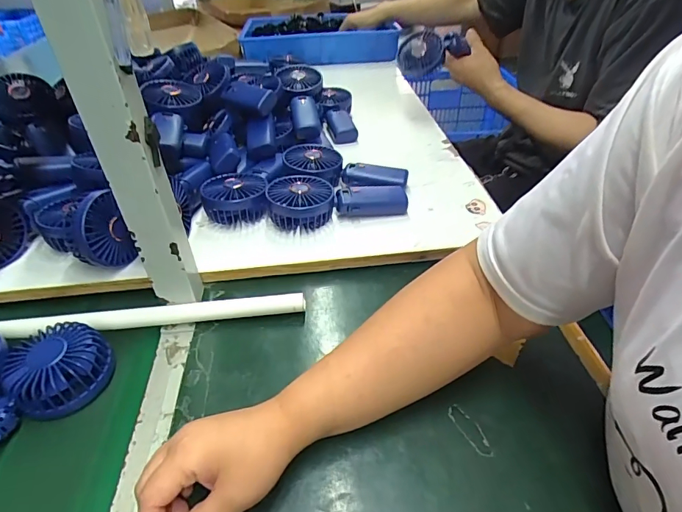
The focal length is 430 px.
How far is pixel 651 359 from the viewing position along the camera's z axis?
0.742 feet

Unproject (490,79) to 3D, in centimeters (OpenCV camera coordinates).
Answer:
(26.9, -31.8, 76.9)

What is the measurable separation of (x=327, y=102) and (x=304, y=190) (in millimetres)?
323

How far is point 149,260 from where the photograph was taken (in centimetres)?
42.3

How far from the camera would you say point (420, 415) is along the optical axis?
383mm

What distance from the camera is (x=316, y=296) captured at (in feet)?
1.614

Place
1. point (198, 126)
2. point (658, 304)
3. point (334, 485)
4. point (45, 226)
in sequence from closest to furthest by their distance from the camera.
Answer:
point (658, 304) → point (334, 485) → point (45, 226) → point (198, 126)

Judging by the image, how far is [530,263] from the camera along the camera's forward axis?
31.4cm

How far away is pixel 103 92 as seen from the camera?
31.6cm

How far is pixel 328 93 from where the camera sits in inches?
32.81

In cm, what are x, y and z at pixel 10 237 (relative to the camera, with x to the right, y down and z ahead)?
(-39.3, -2.1, 51.3)

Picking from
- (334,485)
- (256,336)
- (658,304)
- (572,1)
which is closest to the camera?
(658,304)

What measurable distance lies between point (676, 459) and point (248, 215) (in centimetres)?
48.8

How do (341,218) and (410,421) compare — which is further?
(341,218)

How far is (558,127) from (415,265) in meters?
0.437

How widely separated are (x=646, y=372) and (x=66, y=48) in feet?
1.342

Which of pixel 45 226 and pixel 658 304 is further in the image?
pixel 45 226

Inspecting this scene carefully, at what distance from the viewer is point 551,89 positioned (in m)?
0.805

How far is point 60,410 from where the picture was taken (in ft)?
1.271

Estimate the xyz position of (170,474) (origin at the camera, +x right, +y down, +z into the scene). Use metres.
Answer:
(-0.112, 0.144, 0.283)

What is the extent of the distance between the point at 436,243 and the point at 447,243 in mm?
12

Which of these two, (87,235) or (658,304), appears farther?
(87,235)

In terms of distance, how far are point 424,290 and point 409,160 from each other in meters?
0.379
